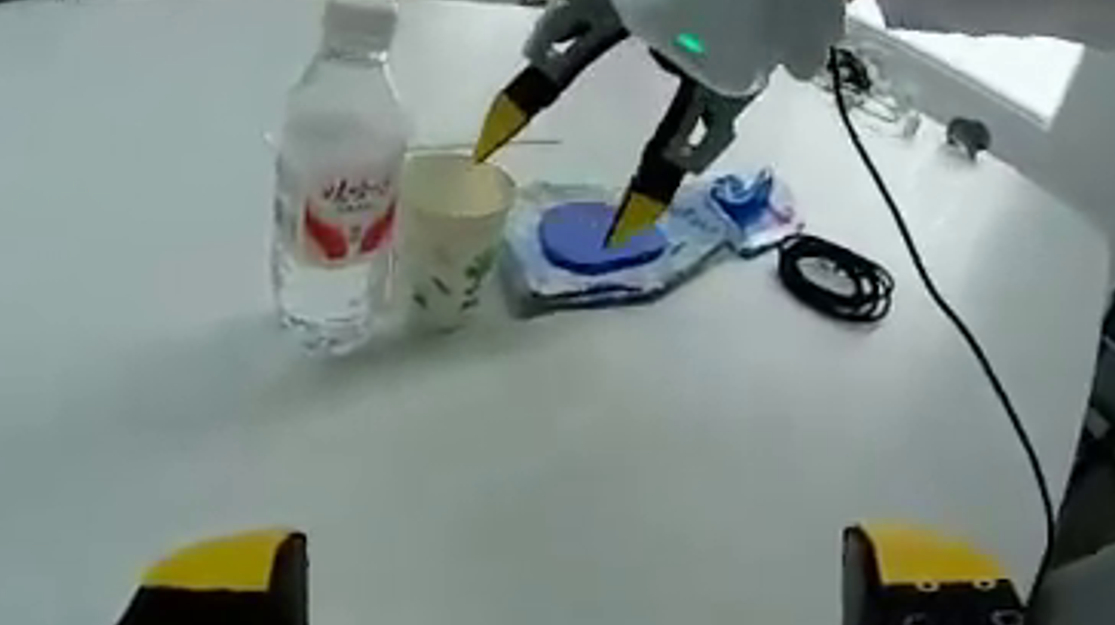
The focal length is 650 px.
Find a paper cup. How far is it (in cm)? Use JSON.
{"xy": [457, 200], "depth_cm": 33.1}
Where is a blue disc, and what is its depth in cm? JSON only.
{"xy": [574, 228], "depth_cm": 47.6}
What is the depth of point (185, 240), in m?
0.35
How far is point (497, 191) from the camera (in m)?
0.34
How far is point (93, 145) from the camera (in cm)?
40.6
